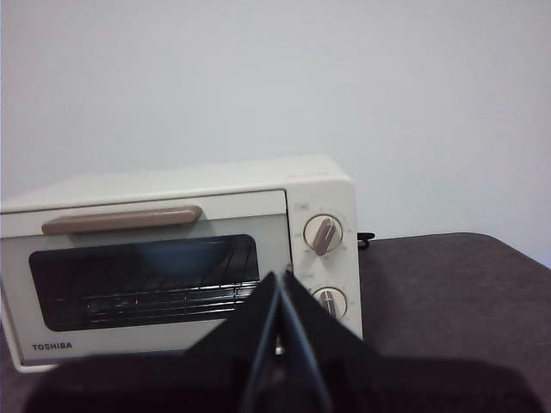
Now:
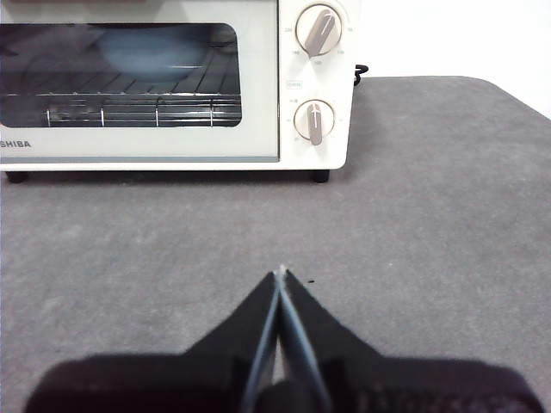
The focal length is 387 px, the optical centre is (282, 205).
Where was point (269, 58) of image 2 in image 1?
[284, 256]
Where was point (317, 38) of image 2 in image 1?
[322, 241]
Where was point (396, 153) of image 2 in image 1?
[412, 322]
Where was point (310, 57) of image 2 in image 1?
[318, 255]
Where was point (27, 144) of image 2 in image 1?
[69, 345]
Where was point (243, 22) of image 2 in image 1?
[259, 232]
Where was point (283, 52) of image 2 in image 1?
[295, 252]
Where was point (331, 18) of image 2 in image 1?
[331, 227]
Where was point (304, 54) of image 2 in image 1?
[313, 252]
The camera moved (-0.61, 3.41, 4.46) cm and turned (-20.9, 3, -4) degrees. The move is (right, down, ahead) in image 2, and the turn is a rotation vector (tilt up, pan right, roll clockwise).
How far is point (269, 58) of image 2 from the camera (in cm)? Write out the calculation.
Match in image 1: (284, 256)
Lens distortion: small
Without the rotation = (284, 256) rotated by (20.9, -3, 4) degrees = (265, 112)
Disparity in y = 112 − 58 = 54 px
Pixels from centre = 112 − 205 = -93 px
Depth = (focal length × move down − pixels from centre × move ahead) / disparity = (387 × 3.41 − (-93) × 4.46) / 54 = (1319.67 − (-414.78)) / 54 = 1734.45 / 54 = 32.1 cm
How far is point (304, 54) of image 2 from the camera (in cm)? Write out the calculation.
Match in image 1: (313, 252)
Lens distortion: small
Without the rotation = (313, 252) rotated by (20.9, -3, 4) degrees = (295, 110)
Disparity in y = 110 − 54 = 56 px
Pixels from centre = 110 − 205 = -95 px
Depth = (focal length × move down − pixels from centre × move ahead) / disparity = (387 × 3.41 − (-95) × 4.46) / 56 = (1319.67 − (-423.7)) / 56 = 1743.37 / 56 = 31.1 cm
